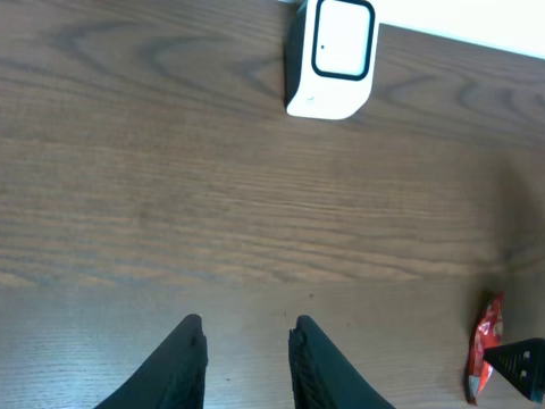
* **closest to lens, point (446,60) or point (95,111):** Point (95,111).
* **farther one between point (105,357) and point (400,176):** Point (400,176).
* **camera depth of point (295,182):** 44.7 centimeters.
* **range to point (425,261):** 50.2 centimeters.
* **distance from point (425,261) to point (446,60):** 30.0 centimeters.
* **lens-to-point (328,243) distance:** 45.3 centimeters.
